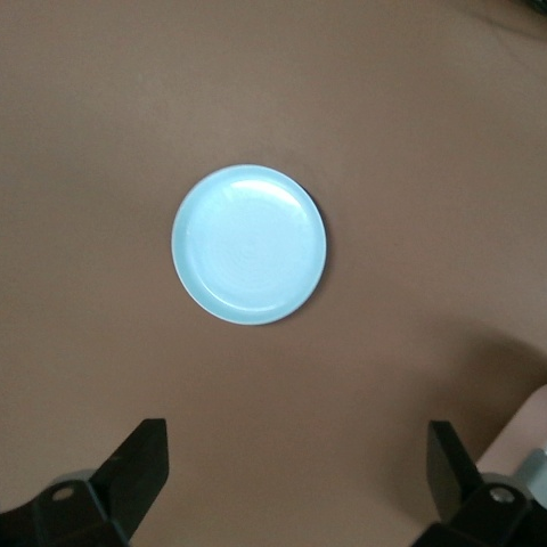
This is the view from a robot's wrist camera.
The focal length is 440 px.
Question: Along the approach direction, how far must the gripper still advance to reach the blue plate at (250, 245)?
Answer: 0.37 m.

Question: Need the left-right offset of the blue plate wrt the fingertips.
Answer: 0.08 m left.

Question: In the image, to point at the blue plate, up or down for the end effector?
Answer: Up.

